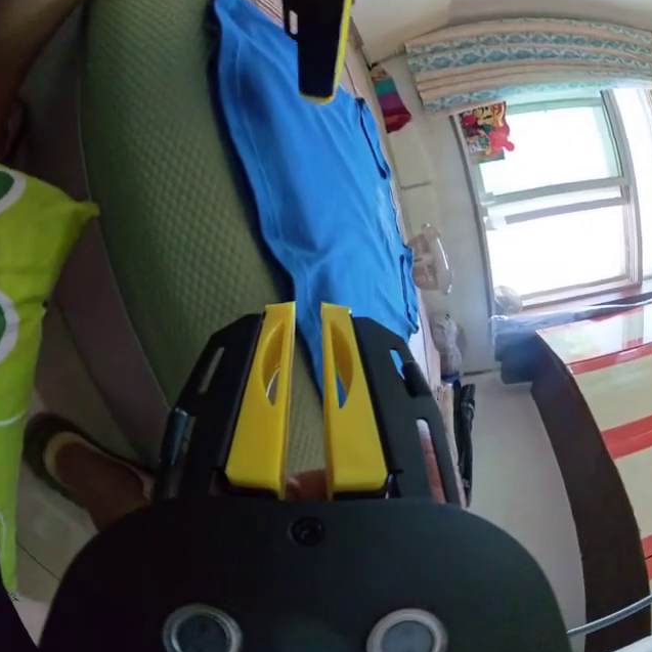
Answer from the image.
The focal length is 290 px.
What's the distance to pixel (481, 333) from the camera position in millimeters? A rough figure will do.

2632 millimetres.

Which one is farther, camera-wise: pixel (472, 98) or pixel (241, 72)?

Pixel (472, 98).

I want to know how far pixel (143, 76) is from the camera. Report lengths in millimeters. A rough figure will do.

178 millimetres.

